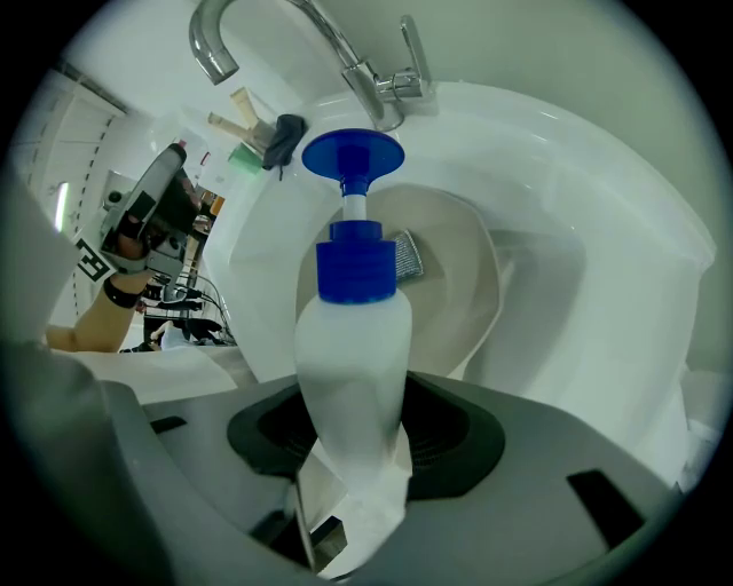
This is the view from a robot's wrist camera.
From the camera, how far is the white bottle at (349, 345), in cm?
5.5 cm.

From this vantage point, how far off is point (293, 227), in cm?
43.9 cm.

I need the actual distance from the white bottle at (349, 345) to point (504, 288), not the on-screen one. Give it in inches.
9.7 in.

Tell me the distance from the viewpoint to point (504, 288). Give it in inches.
8.0 in.

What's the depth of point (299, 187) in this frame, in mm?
411 mm.

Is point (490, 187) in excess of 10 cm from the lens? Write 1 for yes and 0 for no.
1

